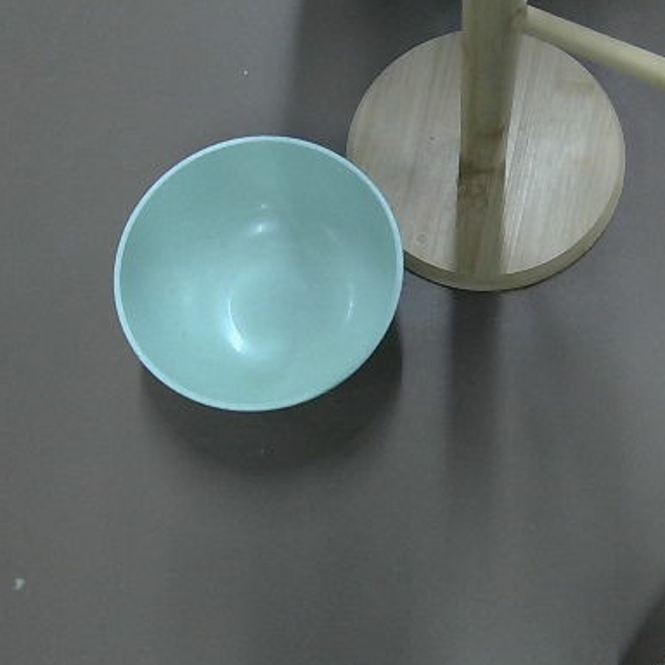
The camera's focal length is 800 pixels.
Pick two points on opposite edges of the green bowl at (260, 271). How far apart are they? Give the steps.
Real span ≈ 13.5 cm
Edge pixels: (115, 287), (403, 261)
Span in pixels = √((403 − 115)² + (287 − 261)²) = 289 px
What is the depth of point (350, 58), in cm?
46.7
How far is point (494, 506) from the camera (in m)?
0.400
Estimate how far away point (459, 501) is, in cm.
40.2
